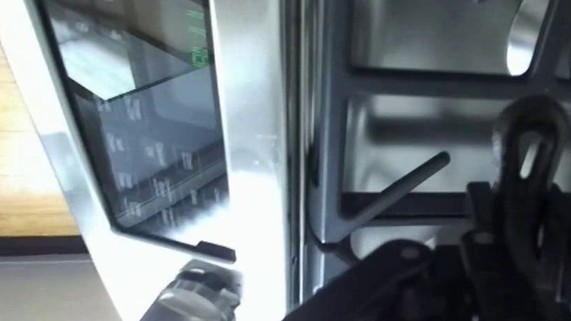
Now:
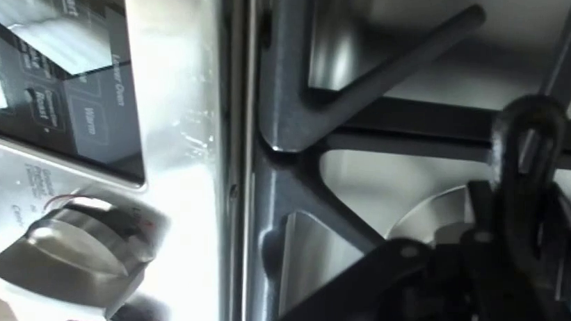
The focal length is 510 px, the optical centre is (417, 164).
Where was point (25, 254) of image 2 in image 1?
[159, 311]
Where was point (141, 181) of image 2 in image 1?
[233, 259]
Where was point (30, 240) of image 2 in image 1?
[160, 300]
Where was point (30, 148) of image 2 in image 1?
[155, 240]
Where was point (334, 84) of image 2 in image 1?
[353, 166]
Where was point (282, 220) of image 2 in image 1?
[328, 280]
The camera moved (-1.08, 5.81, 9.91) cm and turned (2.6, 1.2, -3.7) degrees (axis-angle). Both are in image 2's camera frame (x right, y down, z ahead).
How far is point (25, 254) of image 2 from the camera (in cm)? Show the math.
In image 1: (159, 311)
Lens distortion: small
Corrected for the turn = (159, 311) rotated by (-2.6, -1.2, 3.7) degrees = (132, 320)
Parallax in x = 132 - 25 = 107 px
Pixels from centre = 132 - 417 = -285 px
Depth = (focal length × move right - pixels from centre × move ahead) / parallax = (510 × (-1.08) - (-285) × 9.91) / 107 = (-550.8 - (-2824.35)) / 107 = 2273.55 / 107 = 21.2 cm
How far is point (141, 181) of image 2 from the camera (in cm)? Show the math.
In image 1: (233, 259)
Lens distortion: small
Corrected for the turn = (233, 259) rotated by (-2.6, -1.2, 3.7) degrees = (212, 271)
Parallax in y = 271 - 181 = 90 px
Pixels from centre = 271 - 164 = 107 px
Depth = (focal length × move down - pixels from centre × move ahead) / parallax = (510 × 5.81 - 107 × 9.91) / 90 = (2963.1 - 1060.37) / 90 = 1902.73 / 90 = 21.1 cm
